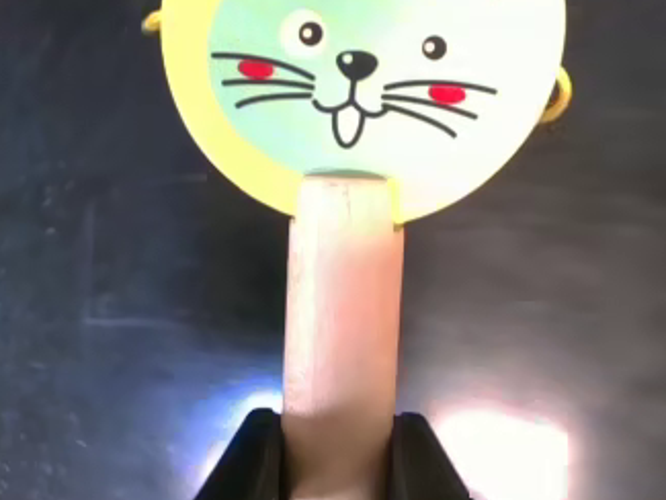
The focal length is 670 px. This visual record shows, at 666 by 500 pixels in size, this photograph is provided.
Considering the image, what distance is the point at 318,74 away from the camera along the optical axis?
0.07 metres

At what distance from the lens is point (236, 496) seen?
75 mm

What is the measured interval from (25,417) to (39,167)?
0.07 metres

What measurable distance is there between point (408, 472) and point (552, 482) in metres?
0.13

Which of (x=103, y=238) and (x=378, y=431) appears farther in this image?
(x=103, y=238)

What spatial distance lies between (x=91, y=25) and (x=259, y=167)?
0.14m

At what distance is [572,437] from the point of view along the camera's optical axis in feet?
0.63

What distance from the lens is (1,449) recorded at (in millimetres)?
193

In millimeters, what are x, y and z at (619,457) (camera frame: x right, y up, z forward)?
(82, -59, 193)

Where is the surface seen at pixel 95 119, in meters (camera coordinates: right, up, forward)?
(-0.068, 0.037, 0.190)

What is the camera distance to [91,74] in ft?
0.62

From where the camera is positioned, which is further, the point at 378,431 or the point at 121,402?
the point at 121,402

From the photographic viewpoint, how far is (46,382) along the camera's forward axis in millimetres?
192

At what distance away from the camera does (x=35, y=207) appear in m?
0.19

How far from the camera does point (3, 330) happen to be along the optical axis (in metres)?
0.19

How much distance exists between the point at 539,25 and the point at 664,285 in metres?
0.14

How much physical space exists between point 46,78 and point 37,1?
0.074 feet

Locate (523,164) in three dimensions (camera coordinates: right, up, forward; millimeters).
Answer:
(54, 24, 191)

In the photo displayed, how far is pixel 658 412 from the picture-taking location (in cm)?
19.3

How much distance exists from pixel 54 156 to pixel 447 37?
0.15 m

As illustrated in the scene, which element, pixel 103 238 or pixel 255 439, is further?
pixel 103 238
